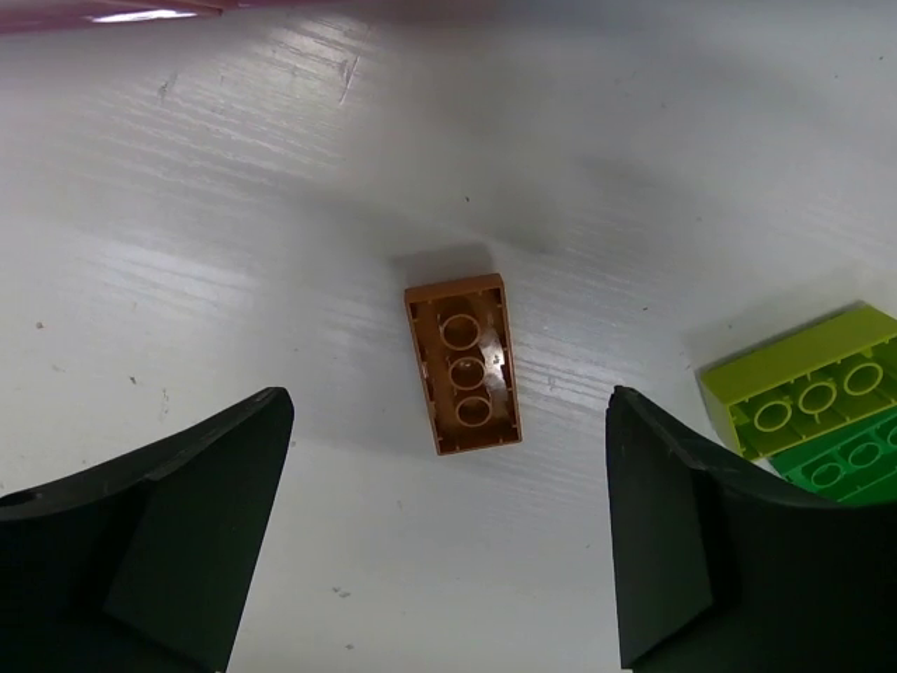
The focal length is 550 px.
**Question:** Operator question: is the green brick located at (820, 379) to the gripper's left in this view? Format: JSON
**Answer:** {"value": false}

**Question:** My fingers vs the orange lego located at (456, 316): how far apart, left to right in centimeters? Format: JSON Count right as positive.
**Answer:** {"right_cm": 0.8}

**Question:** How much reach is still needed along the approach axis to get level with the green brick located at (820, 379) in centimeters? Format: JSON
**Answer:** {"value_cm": 2.9}

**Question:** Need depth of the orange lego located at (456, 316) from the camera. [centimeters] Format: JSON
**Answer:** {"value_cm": 17.8}

